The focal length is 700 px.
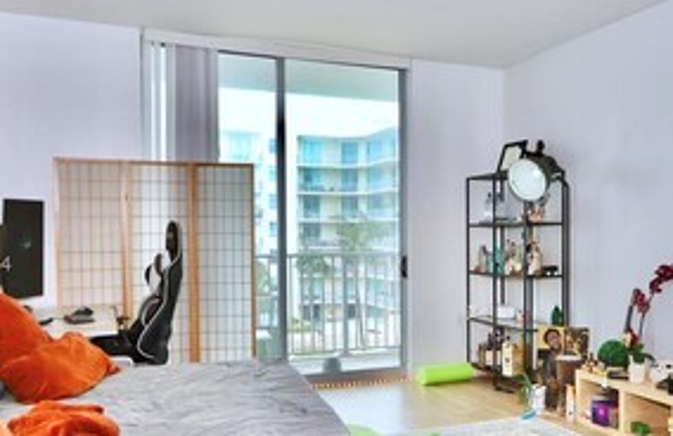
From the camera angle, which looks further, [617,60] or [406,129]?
[406,129]

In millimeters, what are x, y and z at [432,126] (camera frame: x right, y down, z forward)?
(833, -761, 5954)

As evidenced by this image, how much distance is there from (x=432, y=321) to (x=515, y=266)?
975mm

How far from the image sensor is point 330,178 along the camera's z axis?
19.2 ft

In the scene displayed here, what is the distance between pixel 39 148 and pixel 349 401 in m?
2.72

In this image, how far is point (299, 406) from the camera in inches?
105

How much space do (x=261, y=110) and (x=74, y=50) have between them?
1.29 m

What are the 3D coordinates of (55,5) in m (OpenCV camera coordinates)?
(-1.70, -1.31, 4.94)

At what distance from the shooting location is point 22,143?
5194 mm

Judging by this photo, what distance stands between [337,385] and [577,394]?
2099 mm

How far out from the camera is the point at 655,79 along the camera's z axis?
13.9 feet

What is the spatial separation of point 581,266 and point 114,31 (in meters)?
3.70

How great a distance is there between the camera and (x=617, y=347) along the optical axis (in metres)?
4.05

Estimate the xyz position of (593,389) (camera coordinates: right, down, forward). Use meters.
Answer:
(1.67, 1.12, 4.29)

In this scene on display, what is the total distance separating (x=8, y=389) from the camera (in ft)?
10.1

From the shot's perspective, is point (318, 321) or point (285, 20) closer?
point (285, 20)

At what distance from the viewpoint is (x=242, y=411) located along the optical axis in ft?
8.70

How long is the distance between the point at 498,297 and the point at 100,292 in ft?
9.73

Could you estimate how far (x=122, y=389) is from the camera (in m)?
3.12

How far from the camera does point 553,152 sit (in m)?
5.33
